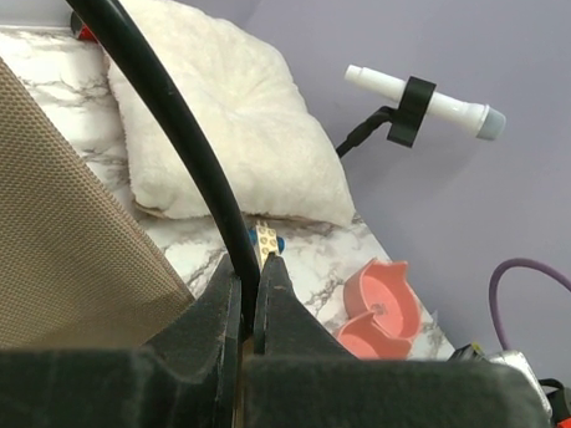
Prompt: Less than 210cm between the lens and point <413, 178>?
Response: yes

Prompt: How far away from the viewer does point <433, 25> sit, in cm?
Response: about 76.5cm

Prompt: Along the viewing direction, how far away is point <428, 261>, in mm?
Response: about 872mm

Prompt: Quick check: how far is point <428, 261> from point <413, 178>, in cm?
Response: about 15.2cm

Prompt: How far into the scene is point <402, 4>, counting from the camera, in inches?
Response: about 30.9in

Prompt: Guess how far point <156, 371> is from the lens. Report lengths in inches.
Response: about 1.6in

